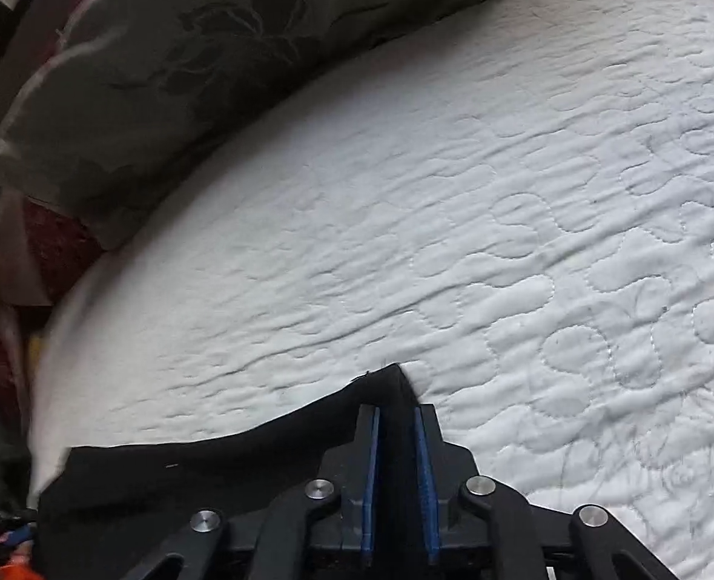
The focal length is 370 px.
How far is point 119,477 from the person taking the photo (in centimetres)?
18.5

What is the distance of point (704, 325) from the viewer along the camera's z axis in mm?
84

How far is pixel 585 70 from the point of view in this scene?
0.150m

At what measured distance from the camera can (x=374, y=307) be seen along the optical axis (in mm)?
160

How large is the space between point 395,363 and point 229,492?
4.06 inches

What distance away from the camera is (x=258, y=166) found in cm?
27.4

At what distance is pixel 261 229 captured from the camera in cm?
22.9

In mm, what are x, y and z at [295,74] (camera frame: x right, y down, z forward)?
(-62, -203, 308)

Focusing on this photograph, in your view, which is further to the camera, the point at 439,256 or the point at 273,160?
the point at 273,160

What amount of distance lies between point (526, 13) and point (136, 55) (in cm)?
32.3

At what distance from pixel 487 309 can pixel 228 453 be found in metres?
0.135

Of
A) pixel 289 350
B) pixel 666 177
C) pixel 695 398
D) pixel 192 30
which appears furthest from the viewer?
pixel 192 30

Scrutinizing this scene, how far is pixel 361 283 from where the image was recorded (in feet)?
0.557

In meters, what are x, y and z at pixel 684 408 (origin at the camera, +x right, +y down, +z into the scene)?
(0.103, 0.035, 0.080)

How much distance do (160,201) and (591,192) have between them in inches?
17.05

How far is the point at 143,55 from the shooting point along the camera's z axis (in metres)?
0.246

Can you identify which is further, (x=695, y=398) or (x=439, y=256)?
(x=439, y=256)
